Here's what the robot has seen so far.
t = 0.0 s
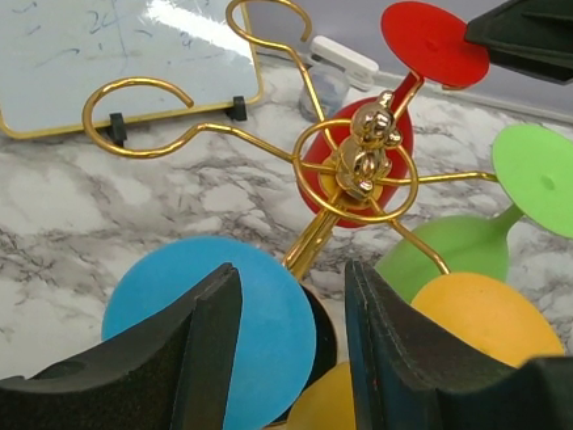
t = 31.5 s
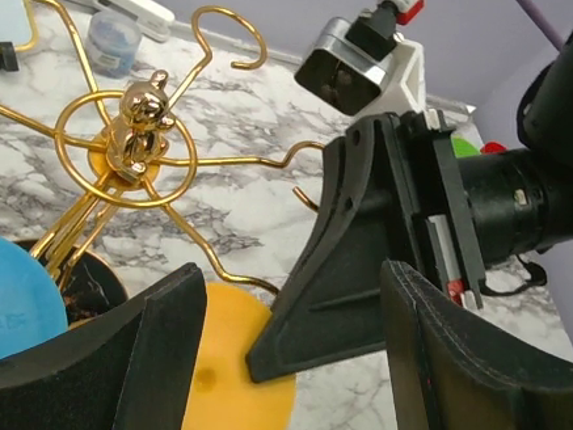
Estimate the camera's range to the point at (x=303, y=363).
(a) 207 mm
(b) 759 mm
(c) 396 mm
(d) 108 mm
(a) 207 mm
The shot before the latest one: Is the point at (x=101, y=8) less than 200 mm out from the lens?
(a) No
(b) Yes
(a) No
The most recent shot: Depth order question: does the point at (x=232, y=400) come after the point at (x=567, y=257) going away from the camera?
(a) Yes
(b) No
(b) No
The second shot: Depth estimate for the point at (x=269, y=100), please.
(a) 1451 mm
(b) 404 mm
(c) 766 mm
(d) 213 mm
(c) 766 mm
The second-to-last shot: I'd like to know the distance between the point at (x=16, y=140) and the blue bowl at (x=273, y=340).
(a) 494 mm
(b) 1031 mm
(a) 494 mm
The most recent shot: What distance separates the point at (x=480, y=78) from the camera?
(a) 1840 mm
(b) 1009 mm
(b) 1009 mm
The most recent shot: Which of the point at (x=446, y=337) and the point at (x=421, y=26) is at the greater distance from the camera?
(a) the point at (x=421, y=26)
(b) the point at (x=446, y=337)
(a) the point at (x=421, y=26)
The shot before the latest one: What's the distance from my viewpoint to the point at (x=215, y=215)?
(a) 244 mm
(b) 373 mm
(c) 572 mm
(c) 572 mm
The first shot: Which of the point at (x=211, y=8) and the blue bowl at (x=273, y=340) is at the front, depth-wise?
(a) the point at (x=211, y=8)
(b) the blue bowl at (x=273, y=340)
(b) the blue bowl at (x=273, y=340)
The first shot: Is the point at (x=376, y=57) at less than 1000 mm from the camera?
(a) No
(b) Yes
(b) Yes
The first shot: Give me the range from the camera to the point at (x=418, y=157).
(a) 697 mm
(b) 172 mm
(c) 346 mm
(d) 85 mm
(a) 697 mm
